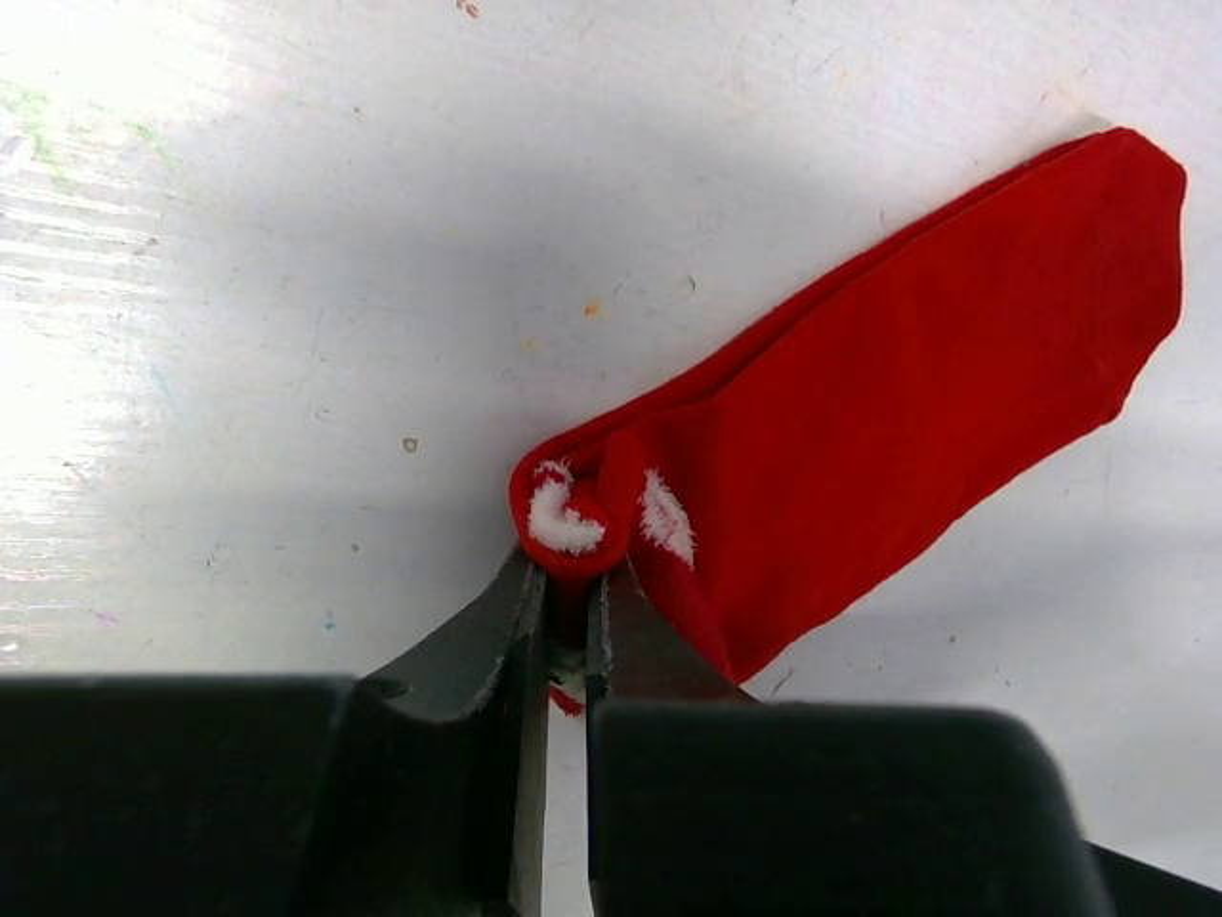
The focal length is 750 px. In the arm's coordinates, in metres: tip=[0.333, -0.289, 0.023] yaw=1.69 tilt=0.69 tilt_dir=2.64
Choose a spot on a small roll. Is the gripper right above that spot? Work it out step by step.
Small roll: pixel (569, 512)
Where the gripper would land: (555, 528)
Offset right in the image ≈ -0.005 m
Offset up in the image ≈ 0.012 m
Image right, in the arm's axes = (cos(yaw), sin(yaw)) = (cos(1.69), sin(1.69)) = (-0.119, 0.993)
Image up, in the arm's axes = (-sin(yaw), cos(yaw)) = (-0.993, -0.119)
Move = offset right · image right + offset up · image up = -0.005 · (-0.119, 0.993) + 0.012 · (-0.993, -0.119) = (-0.011, -0.006) m
Goal = tip + move = (0.333, -0.289) + (-0.011, -0.006) = (0.322, -0.295) m
Length of the move = √((-0.011)² + (-0.006)²) = 0.013 m
Lined up (within 0.02 m)? 0.013 < 0.02, so yes
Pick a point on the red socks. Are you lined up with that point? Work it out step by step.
Red socks: pixel (917, 402)
Where the gripper would land: (555, 528)
Offset right in the image ≈ 0.089 m
Offset up in the image ≈ 0.022 m
Image right, in the arm's axes = (cos(yaw), sin(yaw)) = (cos(1.69), sin(1.69)) = (-0.119, 0.993)
Image up, in the arm's axes = (-sin(yaw), cos(yaw)) = (-0.993, -0.119)
Move = offset right · image right + offset up · image up = 0.089 · (-0.119, 0.993) + 0.022 · (-0.993, -0.119) = (-0.032, 0.086) m
Goal = tip + move = (0.333, -0.289) + (-0.032, 0.086) = (0.301, -0.203) m
Length of the move = √((-0.032)² + 0.086²) = 0.092 m
Lined up (within 0.02 m)? 0.092 ≥ 0.02, so no
